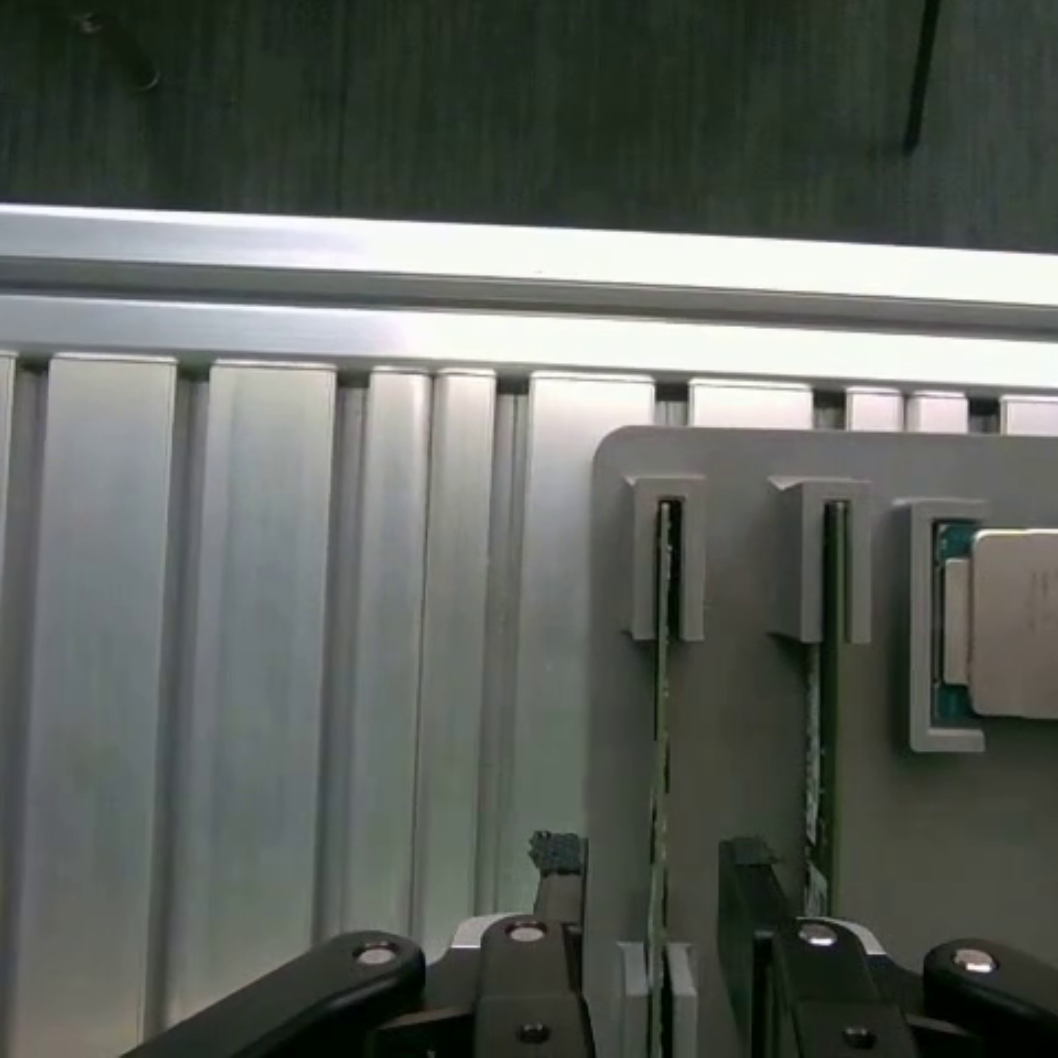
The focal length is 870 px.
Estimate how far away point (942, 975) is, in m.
0.09
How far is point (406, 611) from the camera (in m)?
0.21
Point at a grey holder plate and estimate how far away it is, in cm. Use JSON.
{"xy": [1010, 882], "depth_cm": 20.8}
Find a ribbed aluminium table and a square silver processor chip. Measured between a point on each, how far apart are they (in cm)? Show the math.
Ribbed aluminium table: pixel (236, 660), depth ≈ 21.1 cm
Square silver processor chip: pixel (1045, 624), depth ≈ 19.7 cm
Offset across the image ≈ 19.1 cm
Depth offset = 21.1 - 19.7 = 1.4 cm
Total distance = √(offset across the image² + depth offset²) = √(19.1² + 1.4²) = 19.2 cm
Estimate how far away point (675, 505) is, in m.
0.19
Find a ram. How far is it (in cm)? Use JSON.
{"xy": [664, 660], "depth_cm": 18.5}
